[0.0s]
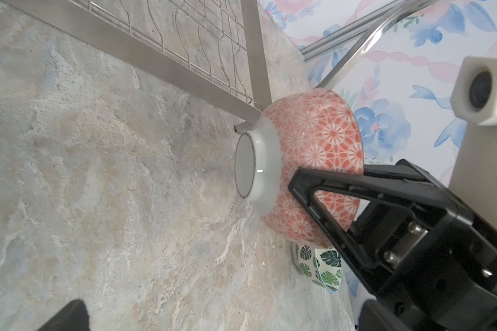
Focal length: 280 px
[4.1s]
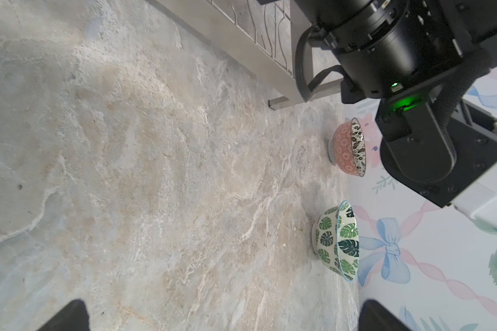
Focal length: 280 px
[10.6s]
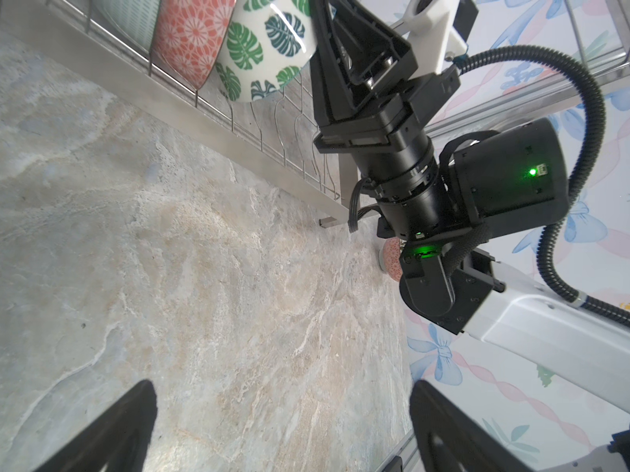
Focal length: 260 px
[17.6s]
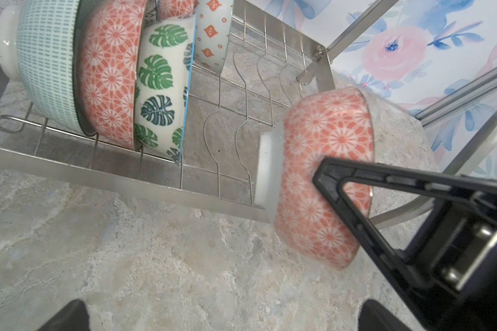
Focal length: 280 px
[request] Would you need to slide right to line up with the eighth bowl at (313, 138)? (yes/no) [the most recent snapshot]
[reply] yes
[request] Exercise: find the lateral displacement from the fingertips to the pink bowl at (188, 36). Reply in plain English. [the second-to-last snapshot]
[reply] 57 mm to the left to line up with the pink bowl at (188, 36).
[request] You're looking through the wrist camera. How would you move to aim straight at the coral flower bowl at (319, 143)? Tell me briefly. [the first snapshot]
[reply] Just 59 mm to the right and 14 mm up.
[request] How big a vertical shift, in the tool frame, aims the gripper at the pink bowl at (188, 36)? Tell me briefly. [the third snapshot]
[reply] Around 121 mm up, I think.
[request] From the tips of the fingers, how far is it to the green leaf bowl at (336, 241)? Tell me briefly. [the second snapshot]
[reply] 383 mm, roughly.
